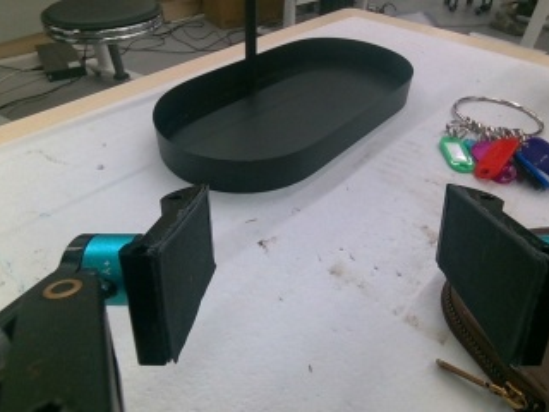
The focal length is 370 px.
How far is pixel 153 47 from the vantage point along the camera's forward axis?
2.16 meters

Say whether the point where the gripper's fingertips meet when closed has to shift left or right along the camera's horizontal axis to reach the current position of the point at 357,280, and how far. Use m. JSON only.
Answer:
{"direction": "right", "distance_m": 0.035}

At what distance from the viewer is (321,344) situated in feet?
0.63

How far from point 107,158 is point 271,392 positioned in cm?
23.4

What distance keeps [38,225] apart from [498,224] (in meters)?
0.27

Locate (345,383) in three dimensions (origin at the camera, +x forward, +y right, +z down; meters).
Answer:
(0.178, 0.034, 0.086)

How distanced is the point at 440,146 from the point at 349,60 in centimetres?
18.9

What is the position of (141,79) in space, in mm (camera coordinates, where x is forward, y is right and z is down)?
(460, -161, -153)

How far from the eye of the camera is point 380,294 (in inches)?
8.48

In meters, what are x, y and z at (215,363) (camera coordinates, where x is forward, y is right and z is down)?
(0.186, -0.029, 0.078)

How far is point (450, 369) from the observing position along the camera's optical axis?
0.18 metres

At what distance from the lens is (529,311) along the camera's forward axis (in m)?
0.07

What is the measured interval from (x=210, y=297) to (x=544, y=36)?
10.380 ft

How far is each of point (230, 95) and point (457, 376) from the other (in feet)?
1.06

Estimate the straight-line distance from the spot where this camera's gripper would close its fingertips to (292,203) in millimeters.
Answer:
162

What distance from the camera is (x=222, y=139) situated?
336 millimetres

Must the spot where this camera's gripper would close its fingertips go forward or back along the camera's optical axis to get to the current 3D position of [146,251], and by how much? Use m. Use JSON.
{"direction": "back", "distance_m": 0.037}

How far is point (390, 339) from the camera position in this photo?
0.638 feet

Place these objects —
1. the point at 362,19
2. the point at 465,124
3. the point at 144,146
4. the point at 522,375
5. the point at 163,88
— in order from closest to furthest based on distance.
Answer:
1. the point at 522,375
2. the point at 144,146
3. the point at 465,124
4. the point at 163,88
5. the point at 362,19

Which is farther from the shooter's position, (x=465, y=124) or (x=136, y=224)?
(x=465, y=124)

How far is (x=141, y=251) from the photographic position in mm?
76

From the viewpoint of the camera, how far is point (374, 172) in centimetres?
30.2

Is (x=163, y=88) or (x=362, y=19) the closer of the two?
(x=163, y=88)

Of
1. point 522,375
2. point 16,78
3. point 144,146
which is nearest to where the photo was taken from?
point 522,375

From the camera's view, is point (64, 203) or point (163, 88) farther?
point (163, 88)

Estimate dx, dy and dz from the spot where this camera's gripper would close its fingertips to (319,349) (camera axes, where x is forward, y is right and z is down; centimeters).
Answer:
(7.8, 0.8, 6.7)

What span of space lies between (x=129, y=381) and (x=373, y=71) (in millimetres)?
404
